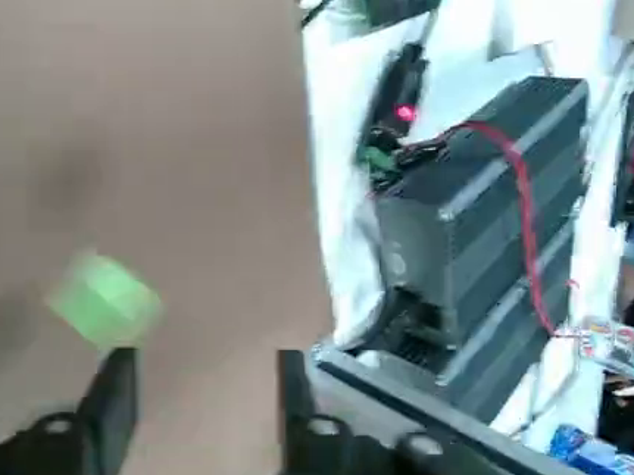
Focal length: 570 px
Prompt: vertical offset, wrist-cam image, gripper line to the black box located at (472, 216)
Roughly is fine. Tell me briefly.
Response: Should be 1 cm up.

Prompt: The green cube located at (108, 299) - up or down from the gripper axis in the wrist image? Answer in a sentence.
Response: It's up.

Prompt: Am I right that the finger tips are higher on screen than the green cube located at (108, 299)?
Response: No.

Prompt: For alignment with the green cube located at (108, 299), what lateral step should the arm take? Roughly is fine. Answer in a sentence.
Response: My estimate is 3 cm to the left.

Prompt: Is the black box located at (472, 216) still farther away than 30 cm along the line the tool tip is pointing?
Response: No.

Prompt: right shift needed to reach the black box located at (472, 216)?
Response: Yes.

